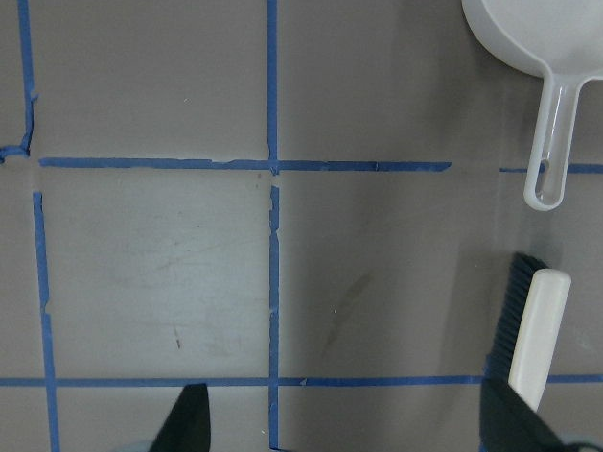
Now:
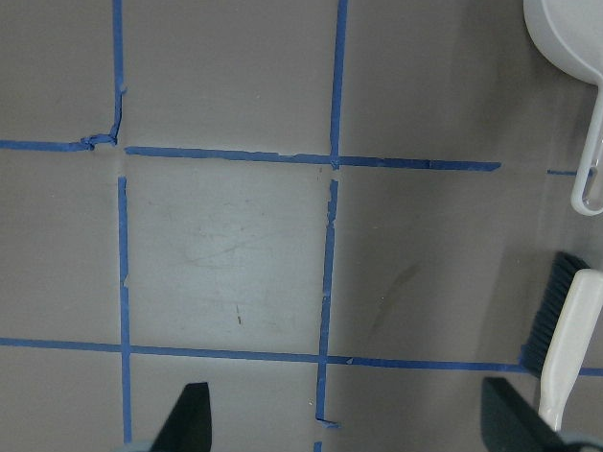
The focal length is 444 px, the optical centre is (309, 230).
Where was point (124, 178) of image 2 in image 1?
[39, 194]
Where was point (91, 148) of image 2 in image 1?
[1, 161]
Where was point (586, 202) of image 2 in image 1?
[540, 197]
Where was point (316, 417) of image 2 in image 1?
[270, 447]
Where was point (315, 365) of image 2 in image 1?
[266, 388]
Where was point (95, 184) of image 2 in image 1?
[7, 201]
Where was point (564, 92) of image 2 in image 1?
[511, 85]
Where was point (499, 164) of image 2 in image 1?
[449, 163]
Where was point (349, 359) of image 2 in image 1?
[303, 380]
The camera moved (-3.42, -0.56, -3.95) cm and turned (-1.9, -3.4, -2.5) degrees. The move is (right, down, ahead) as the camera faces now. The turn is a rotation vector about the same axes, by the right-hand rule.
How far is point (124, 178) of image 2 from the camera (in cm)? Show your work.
Match in image 1: (39, 194)
Lens distortion: small
With the camera's turn undone = (39, 194) rotated by (1.9, 3.4, 2.5) degrees = (75, 170)
Parallax in x = 75 - 124 = -49 px
Pixels from centre = 75 - 309 = -234 px
Depth = (focal length × move right - pixels from centre × move ahead) / parallax = (444 × (-3.42) - (-234) × (-3.95)) / (-49) = (-1518.48 - 924.3) / (-49) = -2442.78 / (-49) = 49.9 cm
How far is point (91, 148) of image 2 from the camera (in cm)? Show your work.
Match in image 1: (1, 161)
Lens distortion: small
With the camera's turn undone = (1, 161) rotated by (1.9, 3.4, 2.5) degrees = (40, 136)
Parallax in x = 40 - 91 = -51 px
Pixels from centre = 40 - 309 = -269 px
Depth = (focal length × move right - pixels from centre × move ahead) / parallax = (444 × (-3.42) - (-269) × (-3.95)) / (-51) = (-1518.48 - 1062.55) / (-51) = -2581.03 / (-51) = 50.6 cm
